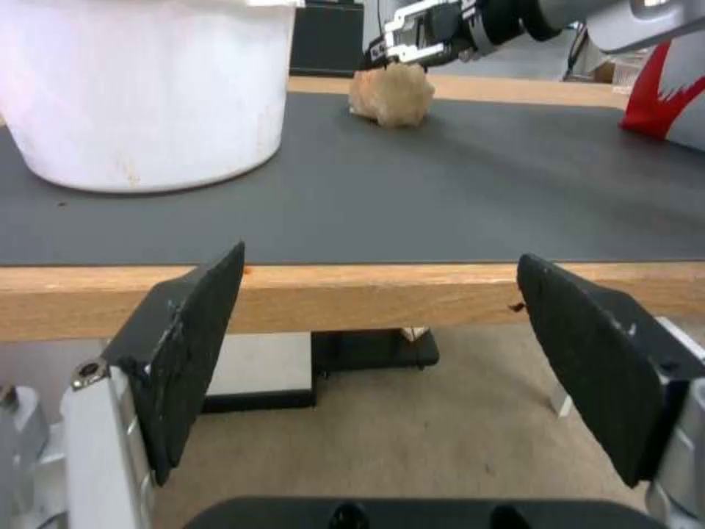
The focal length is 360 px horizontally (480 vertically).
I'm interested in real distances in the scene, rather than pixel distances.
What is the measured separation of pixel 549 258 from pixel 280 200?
18.2 cm

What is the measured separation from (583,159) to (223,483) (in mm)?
974

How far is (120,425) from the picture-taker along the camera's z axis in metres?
0.07

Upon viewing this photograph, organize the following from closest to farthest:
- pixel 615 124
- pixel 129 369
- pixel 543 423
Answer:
1. pixel 129 369
2. pixel 615 124
3. pixel 543 423

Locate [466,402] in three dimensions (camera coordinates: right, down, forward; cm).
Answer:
(38.7, 34.1, 119.7)

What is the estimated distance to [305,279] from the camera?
0.653 ft

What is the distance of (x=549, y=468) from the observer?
1.04 m

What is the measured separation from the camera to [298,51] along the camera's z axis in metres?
0.64

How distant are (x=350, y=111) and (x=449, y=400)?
3.117 ft

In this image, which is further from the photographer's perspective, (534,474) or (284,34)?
(534,474)

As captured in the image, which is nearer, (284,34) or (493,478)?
(284,34)

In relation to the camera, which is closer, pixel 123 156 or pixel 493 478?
pixel 123 156

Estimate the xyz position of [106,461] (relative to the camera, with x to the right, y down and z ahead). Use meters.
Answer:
(-0.044, 0.026, 0.062)

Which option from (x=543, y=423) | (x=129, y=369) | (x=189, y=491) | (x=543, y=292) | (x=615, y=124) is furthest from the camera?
(x=543, y=423)

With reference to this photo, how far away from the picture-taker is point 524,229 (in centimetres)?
24.6

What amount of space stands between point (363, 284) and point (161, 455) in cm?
13.2

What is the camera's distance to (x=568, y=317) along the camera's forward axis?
102mm

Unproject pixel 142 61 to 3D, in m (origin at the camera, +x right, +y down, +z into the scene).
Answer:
(-0.123, -0.091, 0.207)

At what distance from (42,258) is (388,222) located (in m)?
0.20

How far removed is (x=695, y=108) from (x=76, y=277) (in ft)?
1.92

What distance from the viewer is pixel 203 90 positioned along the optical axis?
0.759 ft

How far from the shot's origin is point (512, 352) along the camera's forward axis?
139.8 centimetres

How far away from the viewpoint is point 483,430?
1.12 meters
